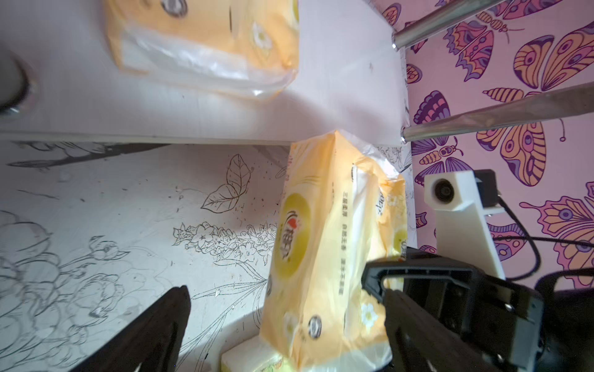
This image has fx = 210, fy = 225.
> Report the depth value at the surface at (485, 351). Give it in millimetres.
139 mm
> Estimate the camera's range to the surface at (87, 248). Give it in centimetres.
14.4 cm
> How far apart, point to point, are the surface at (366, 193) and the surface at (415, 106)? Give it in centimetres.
64.0 cm
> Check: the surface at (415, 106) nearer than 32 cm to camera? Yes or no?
No
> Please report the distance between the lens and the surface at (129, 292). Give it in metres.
0.158 m
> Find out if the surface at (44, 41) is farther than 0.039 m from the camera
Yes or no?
Yes
